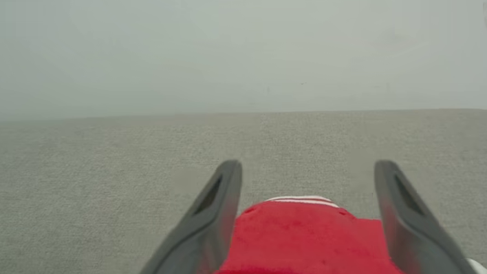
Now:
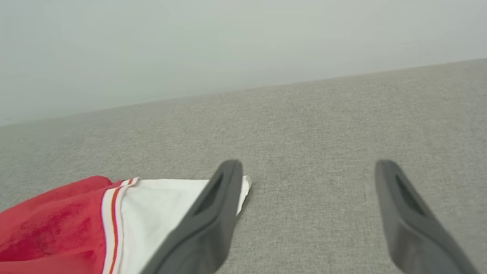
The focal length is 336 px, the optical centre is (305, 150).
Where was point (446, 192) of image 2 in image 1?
hidden
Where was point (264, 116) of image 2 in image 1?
[241, 141]
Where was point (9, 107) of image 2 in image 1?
out of view
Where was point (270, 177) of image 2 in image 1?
[243, 200]
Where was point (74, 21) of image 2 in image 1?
[58, 27]
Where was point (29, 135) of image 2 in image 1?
out of view
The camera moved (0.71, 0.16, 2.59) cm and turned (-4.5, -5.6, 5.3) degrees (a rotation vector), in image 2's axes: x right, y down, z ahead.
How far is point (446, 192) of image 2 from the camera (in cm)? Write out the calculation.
Match in image 1: hidden, so can't triangulate
Depth ≈ 27.1 cm
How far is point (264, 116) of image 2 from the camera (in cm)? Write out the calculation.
Match in image 1: (241, 141)
Lens distortion: small
With the camera's turn undone = (241, 141) rotated by (4.5, 5.6, -5.3) degrees = (273, 119)
Disparity in x = 273 − 264 = 9 px, too small to triangulate
Depth ≈ 40.5 cm
